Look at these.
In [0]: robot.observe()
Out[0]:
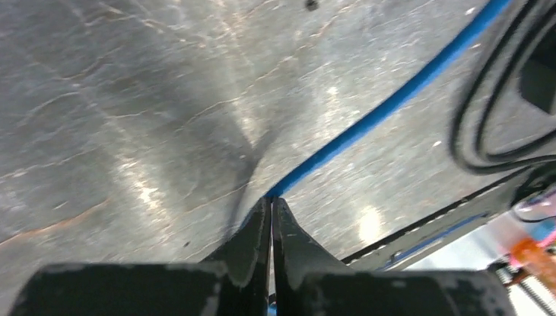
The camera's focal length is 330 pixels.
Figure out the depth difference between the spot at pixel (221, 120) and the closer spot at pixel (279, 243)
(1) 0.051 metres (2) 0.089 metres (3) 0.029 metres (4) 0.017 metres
(3)
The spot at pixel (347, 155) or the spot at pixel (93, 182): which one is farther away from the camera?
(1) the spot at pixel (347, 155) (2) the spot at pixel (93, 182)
(1)
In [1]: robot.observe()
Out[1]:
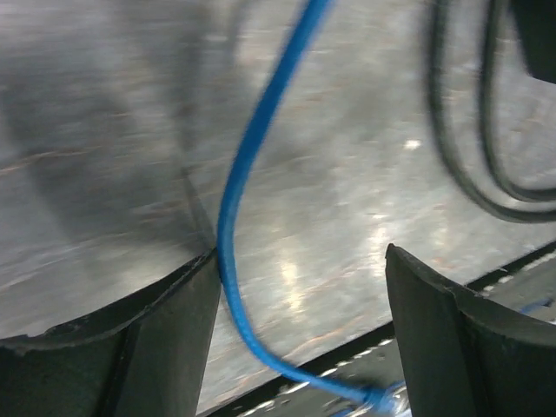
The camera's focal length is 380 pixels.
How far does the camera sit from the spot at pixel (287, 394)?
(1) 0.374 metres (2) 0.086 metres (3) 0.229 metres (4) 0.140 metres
(3)
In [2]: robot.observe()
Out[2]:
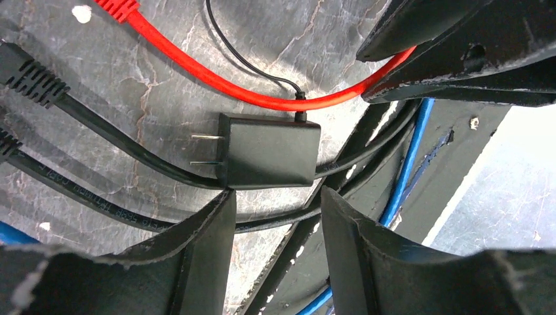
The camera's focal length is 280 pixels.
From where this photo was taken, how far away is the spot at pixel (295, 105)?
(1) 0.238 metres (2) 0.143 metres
(2)
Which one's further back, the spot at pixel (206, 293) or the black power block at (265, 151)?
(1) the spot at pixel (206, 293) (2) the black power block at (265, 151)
(2)
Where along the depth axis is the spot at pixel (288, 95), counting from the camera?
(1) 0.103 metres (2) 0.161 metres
(2)
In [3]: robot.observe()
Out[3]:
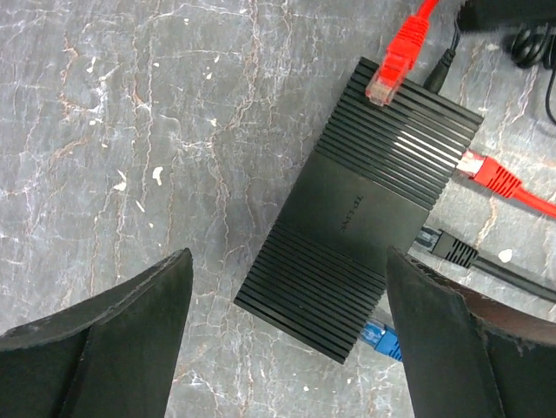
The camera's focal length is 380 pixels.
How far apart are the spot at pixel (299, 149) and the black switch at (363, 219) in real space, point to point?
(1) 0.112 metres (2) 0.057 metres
(2)
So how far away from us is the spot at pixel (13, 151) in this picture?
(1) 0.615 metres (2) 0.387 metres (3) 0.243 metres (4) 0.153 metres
(3)
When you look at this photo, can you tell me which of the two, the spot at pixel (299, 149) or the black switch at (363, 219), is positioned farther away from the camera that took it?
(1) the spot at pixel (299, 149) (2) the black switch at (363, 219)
(1)
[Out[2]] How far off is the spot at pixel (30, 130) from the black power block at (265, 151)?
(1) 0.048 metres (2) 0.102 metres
(2)
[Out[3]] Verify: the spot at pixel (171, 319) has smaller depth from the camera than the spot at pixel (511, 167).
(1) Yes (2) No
(1)
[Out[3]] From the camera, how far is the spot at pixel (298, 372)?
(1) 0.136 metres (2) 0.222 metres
(2)
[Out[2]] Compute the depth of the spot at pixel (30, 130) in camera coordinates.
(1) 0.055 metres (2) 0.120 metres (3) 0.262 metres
(2)
